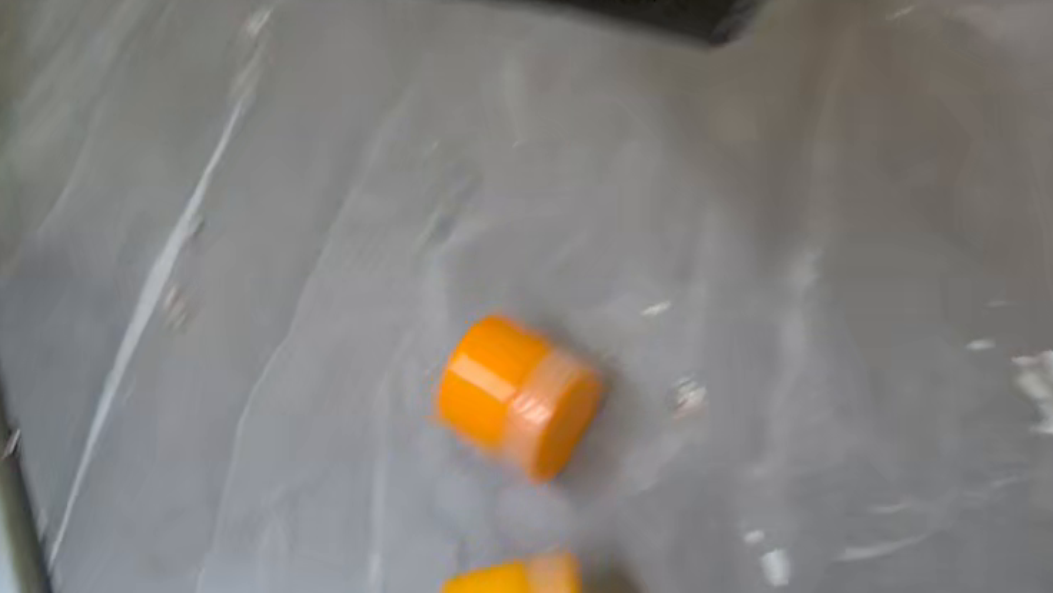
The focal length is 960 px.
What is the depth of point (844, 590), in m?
0.256
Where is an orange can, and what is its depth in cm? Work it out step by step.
Pixel: (522, 394)
Edge pixels: (484, 452), (548, 340)
Apparent size = sqrt((548 - 484)^2 + (452 - 340)^2) = 129 px
Real size ≈ 3.3 cm
Distance from the camera = focal length * real size / apparent size = 960 * 3.3 / 129 = 24.6 cm
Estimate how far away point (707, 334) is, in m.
0.288
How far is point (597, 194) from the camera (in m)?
0.311
